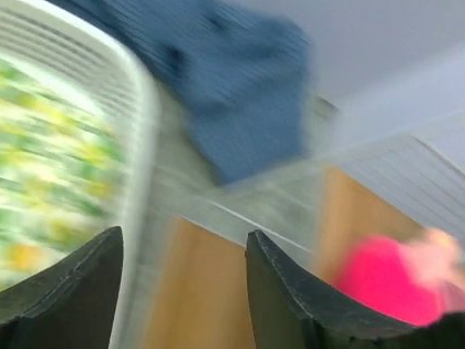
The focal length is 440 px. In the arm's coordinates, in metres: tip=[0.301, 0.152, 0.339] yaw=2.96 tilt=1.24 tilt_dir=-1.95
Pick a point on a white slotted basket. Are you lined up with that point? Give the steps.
White slotted basket: at (134, 99)
Spot straight below the gripper: (24, 291)
Offset right in the image ≈ 0.074 m
Offset up in the image ≈ 0.194 m
Image right, in the arm's axes = (cos(yaw), sin(yaw)) = (cos(2.96), sin(2.96)) = (-0.984, 0.181)
Image up, in the arm's axes = (-sin(yaw), cos(yaw)) = (-0.181, -0.984)
Move = offset right × image right + offset up × image up = 0.074 × (-0.984, 0.181) + 0.194 × (-0.181, -0.984) = (-0.108, -0.178) m
Target = tip + move = (0.301, 0.152) + (-0.108, -0.178) = (0.193, -0.026) m
Length of the move = √((-0.108)² + (-0.178)²) = 0.208 m
Lined up (within 0.02 m)? 0.208 ≥ 0.02, so no
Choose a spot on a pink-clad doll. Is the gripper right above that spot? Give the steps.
Pink-clad doll: at (389, 278)
Spot straight below the gripper: (24, 291)
Offset right in the image ≈ 0.156 m
Offset up in the image ≈ -0.002 m
Image right, in the arm's axes = (cos(yaw), sin(yaw)) = (cos(2.96), sin(2.96)) = (-0.984, 0.181)
Image up, in the arm's axes = (-sin(yaw), cos(yaw)) = (-0.181, -0.984)
Move = offset right × image right + offset up × image up = 0.156 × (-0.984, 0.181) + (-0.002) × (-0.181, -0.984) = (-0.153, 0.030) m
Target = tip + move = (0.301, 0.152) + (-0.153, 0.030) = (0.148, 0.182) m
Length of the move = √((-0.153)² + 0.030²) = 0.156 m
Lined up (within 0.02 m)? 0.156 ≥ 0.02, so no
